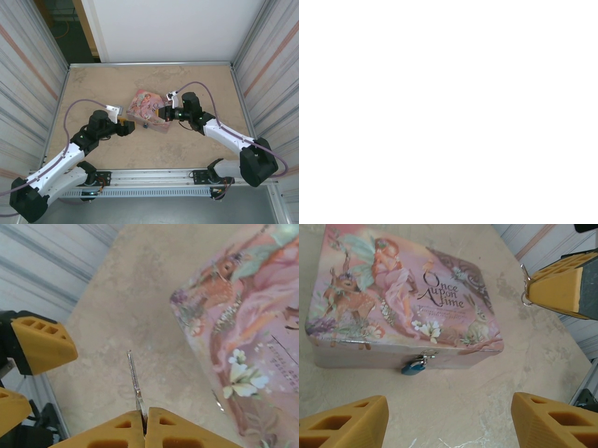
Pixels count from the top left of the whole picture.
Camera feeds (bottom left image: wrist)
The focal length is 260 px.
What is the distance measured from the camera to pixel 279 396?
0.165 metres

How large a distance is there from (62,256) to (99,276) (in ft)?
0.412

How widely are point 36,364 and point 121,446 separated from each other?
199 mm

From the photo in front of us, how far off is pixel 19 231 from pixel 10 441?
1.505 ft

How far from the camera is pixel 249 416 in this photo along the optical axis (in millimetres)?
173

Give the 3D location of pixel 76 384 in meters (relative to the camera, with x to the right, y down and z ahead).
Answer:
(-0.144, 0.095, 0.515)

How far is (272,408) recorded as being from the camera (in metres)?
0.166

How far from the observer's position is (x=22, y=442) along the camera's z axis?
41.8cm

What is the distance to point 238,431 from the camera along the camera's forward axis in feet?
0.573

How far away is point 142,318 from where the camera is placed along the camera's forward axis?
17.35 inches

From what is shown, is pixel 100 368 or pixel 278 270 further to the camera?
pixel 100 368

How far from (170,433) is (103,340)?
17.28 inches

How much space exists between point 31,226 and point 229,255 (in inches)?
21.25

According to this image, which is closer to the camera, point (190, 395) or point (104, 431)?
point (104, 431)

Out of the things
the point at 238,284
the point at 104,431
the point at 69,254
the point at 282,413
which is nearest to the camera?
the point at 104,431

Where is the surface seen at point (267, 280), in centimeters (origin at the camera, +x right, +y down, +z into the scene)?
(9.0, -4.2, 20.0)

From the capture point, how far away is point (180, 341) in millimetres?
360

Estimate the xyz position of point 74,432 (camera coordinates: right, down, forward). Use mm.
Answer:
(-131, 168, 458)

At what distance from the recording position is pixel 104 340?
0.502 metres

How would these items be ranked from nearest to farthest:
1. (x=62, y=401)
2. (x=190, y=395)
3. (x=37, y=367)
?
(x=37, y=367)
(x=190, y=395)
(x=62, y=401)

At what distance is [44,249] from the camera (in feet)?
2.087

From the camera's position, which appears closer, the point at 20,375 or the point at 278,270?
the point at 278,270

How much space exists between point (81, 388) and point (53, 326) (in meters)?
0.283
